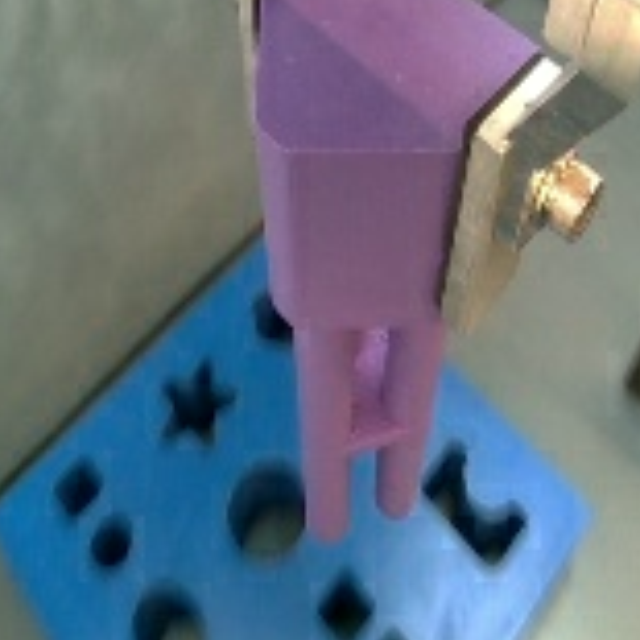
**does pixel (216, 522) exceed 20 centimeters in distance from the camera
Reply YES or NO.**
YES

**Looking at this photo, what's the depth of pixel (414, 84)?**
12.7 centimeters

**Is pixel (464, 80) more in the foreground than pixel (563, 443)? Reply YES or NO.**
YES

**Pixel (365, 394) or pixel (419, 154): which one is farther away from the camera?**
pixel (365, 394)

